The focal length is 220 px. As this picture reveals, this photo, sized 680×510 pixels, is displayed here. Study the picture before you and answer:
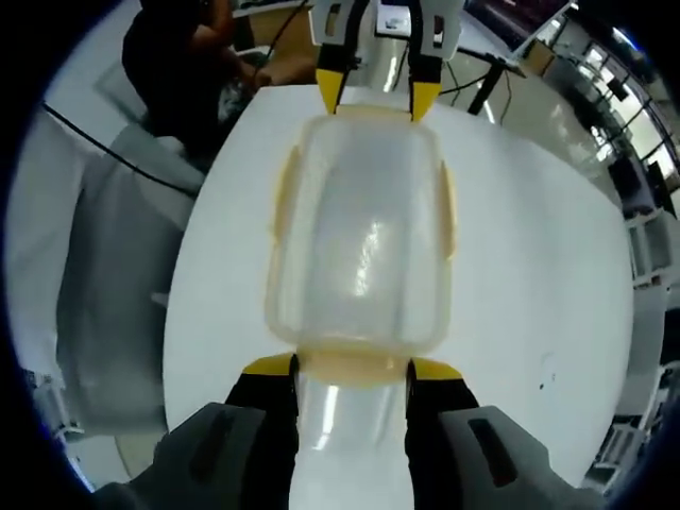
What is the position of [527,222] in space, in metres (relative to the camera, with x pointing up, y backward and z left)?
(0.058, -0.281, -0.293)

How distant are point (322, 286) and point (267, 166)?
0.708 feet

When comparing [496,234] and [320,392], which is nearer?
[320,392]

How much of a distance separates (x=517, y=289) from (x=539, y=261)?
7.4 cm

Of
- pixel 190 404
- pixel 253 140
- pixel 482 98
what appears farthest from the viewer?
pixel 482 98

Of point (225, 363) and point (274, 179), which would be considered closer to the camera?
point (225, 363)

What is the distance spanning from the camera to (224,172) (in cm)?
29.3

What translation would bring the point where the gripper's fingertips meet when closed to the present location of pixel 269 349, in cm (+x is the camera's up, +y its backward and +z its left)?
(-5.0, -10.8, 10.3)

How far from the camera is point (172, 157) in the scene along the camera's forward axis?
9.22 inches

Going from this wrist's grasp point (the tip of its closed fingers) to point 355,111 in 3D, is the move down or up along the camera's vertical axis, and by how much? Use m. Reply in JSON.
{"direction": "up", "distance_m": 0.176}

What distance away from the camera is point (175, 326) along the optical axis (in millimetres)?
236

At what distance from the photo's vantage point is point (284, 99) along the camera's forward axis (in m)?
0.334

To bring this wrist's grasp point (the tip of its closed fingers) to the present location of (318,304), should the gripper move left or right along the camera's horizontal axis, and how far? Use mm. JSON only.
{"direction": "left", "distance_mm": 36}

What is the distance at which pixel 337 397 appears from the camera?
223 millimetres

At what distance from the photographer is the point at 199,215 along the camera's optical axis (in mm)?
276

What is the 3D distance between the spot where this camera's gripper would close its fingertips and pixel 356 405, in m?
0.149

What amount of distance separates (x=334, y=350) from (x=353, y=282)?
0.254ft

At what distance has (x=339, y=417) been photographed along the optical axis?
0.217 meters

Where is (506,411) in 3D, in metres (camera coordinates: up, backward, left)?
(-0.226, -0.211, -0.232)

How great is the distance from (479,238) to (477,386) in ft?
0.657

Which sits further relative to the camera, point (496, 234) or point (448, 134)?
point (448, 134)

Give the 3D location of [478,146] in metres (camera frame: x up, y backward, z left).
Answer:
(0.198, -0.314, -0.230)

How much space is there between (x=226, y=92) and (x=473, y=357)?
0.868 m

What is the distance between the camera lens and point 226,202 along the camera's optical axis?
28.0cm

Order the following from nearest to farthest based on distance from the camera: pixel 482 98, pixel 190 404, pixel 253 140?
pixel 190 404 < pixel 253 140 < pixel 482 98

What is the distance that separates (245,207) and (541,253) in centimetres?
45.8

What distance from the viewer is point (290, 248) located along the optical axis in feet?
0.628
